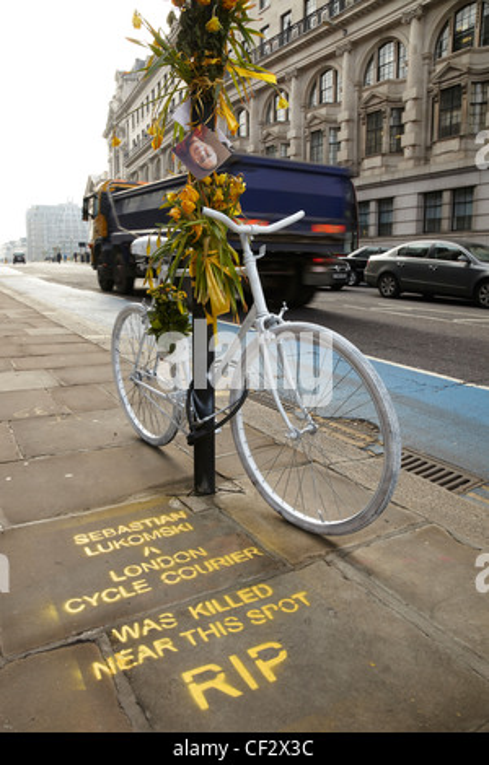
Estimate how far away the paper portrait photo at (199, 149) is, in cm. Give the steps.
Edge pixels: (187, 133), (217, 169)
Real size ≈ 20.8 cm
Size in the image = √((217 - 187)² + (169 - 133)²) = 47 px
Focal length ≈ 600 px
Depth = focal length · real size / size in the image = 600 · 20.8 / 47 = 265.5 cm
